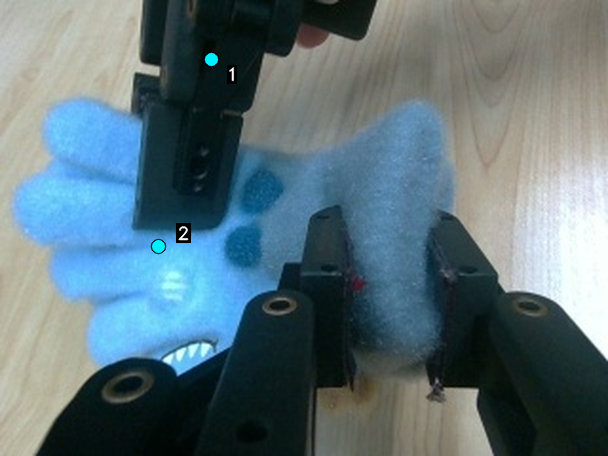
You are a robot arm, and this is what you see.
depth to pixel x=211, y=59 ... 8.7 centimetres.
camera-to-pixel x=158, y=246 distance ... 12.6 centimetres.
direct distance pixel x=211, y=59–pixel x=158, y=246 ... 6.0 centimetres.
